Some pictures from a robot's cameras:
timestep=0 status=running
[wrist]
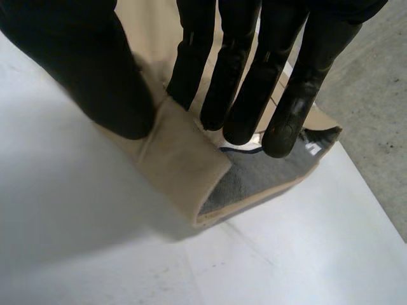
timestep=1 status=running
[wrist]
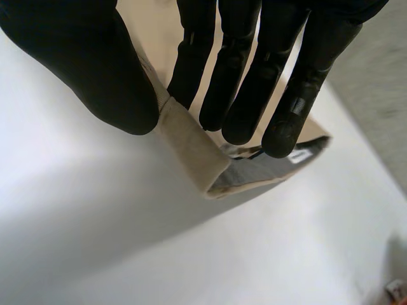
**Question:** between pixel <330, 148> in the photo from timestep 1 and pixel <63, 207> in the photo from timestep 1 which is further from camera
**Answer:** Pixel <330, 148> in the photo from timestep 1 is deeper.

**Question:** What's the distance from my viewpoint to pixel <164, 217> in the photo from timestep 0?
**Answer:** The camera is 13.7 cm from pixel <164, 217> in the photo from timestep 0.

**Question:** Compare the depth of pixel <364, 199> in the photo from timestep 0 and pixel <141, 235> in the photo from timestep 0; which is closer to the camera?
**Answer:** Should be pixel <141, 235> in the photo from timestep 0.

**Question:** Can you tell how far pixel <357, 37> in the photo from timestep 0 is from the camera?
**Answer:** Around 55.4 cm.

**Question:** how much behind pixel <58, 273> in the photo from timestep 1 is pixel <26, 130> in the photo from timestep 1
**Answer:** That's about 3.1 cm.

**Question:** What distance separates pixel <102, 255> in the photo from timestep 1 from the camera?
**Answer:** Maybe 17.4 cm.

